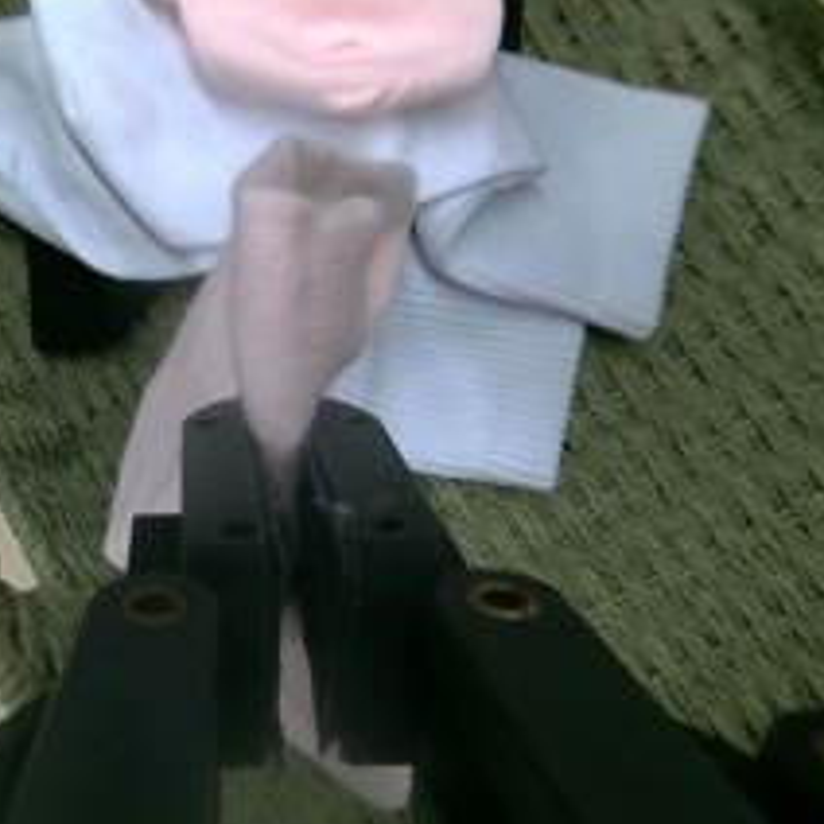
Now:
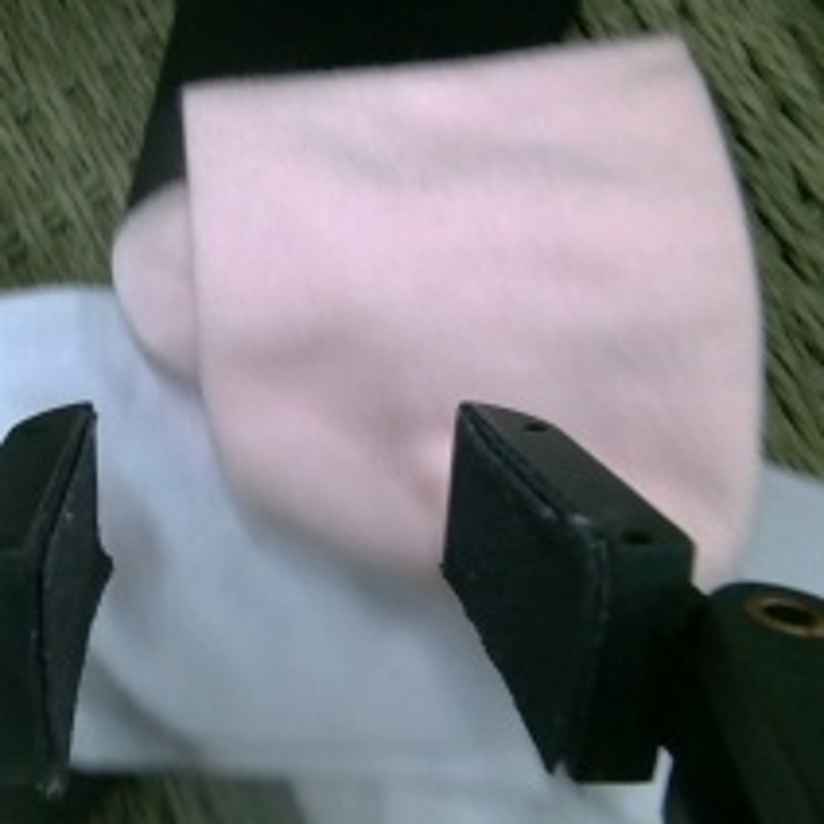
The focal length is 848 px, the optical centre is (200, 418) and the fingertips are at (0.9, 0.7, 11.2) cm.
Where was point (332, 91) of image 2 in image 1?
out of view
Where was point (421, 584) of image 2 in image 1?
[322, 114]
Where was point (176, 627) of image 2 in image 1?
[168, 174]
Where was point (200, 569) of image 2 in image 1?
[183, 133]
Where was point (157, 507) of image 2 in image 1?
[154, 97]
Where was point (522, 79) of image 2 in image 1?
out of view
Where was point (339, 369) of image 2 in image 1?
out of view
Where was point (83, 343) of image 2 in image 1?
out of view
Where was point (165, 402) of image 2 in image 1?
[156, 26]
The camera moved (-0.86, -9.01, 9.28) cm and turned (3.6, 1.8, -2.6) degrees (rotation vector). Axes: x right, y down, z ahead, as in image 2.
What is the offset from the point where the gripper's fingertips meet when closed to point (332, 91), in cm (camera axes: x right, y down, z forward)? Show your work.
In image 1: out of view, so can't triangulate
Depth ~ 13.5 cm
Right of the camera = (x - centre x) * depth / focal length = (332 - 200) * 13.5 / 848 = 2.1 cm
Down from the camera = (y - centre y) * depth / focal length = (91 - 418) * 13.5 / 848 = -5.2 cm
From the fingertips = (right, down, depth) - fingertips = (2.1, -5.2, 13.5) - (0.9, 0.7, 11.2) = (1.2, -5.9, 2.3) cm
Between the fingers? no
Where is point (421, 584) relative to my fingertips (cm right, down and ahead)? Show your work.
In image 1: (322, 114)
Lens distortion: small
Without the rotation = (322, 114) rotated by (-3.6, -1.8, 2.6) degrees = (305, 179)
Shift in y = 179 - 584 = -405 px
Pixels from centre = 179 - 418 = -239 px
Depth = (focal length * move down - pixels from centre * move ahead) / shift = (848 * (-9.01) - (-239) * 9.28) / (-405) = (-7640.48 - (-2217.92)) / (-405) = -5422.56 / (-405) = 13.4 cm
Right of the camera = (x - centre x) * depth / focal length = (421 - 200) * 13.4 / 848 = 3.5 cm
Down from the camera = (y - centre y) * depth / focal length = (584 - 418) * 13.4 / 848 = 2.6 cm
From the fingertips = (right, down, depth) - fingertips = (3.5, 2.6, 13.4) - (0.9, 0.7, 11.2) = (2.6, 1.9, 2.2) cm
Between the fingers? no
